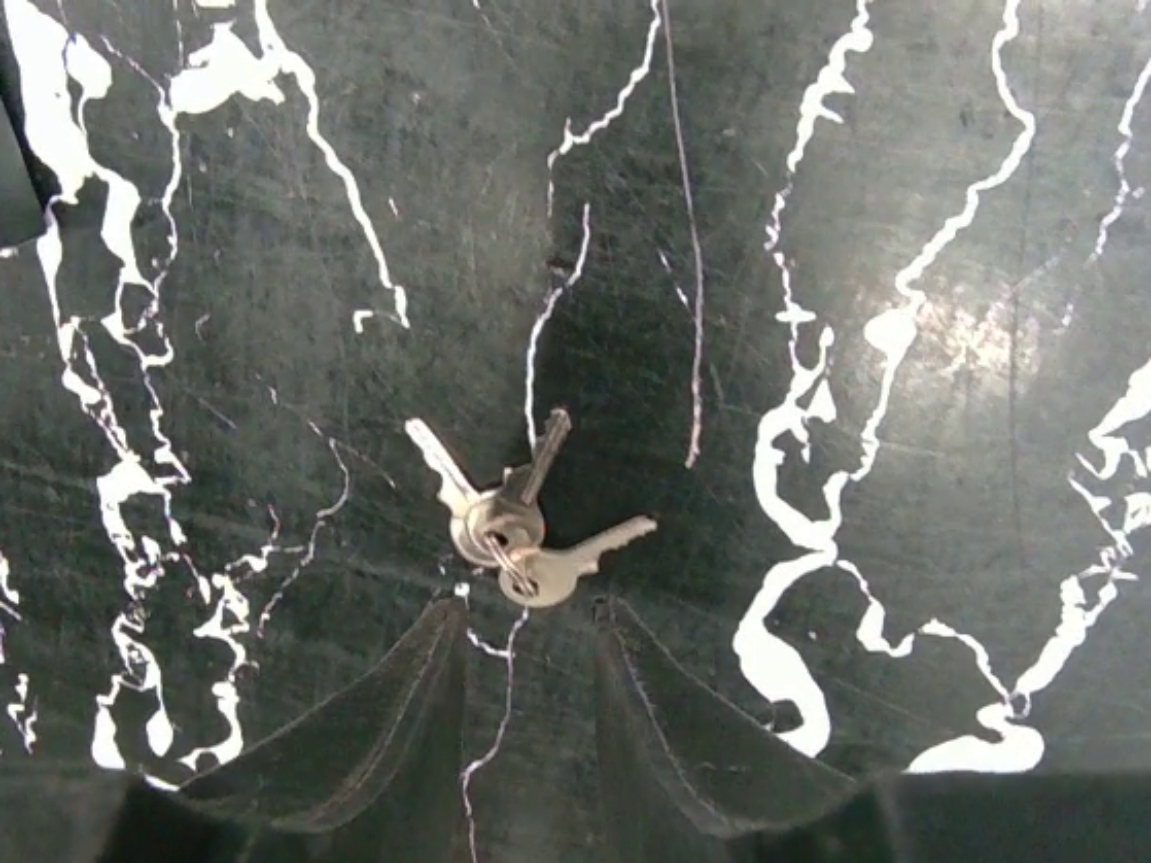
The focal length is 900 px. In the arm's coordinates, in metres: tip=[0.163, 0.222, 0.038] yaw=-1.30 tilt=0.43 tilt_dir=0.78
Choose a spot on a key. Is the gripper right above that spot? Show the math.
Key: pixel (540, 581)
Where the gripper would land: (521, 542)
Gap right in the image ≈ 0.004 m
Gap up in the image ≈ -0.009 m
Image right, in the arm's axes = (cos(yaw), sin(yaw)) = (cos(-1.30), sin(-1.30)) = (0.267, -0.964)
Image up, in the arm's axes = (-sin(yaw), cos(yaw)) = (0.964, 0.267)
Move = gap right × image right + gap up × image up = 0.004 × (0.267, -0.964) + (-0.009) × (0.964, 0.267) = (-0.008, -0.006) m
New position = tip + move = (0.163, 0.222) + (-0.008, -0.006) = (0.155, 0.216) m
Length of the move = √((-0.008)² + (-0.006)²) = 0.010 m
Lined up (within 0.02 m)? 0.010 < 0.02, so yes
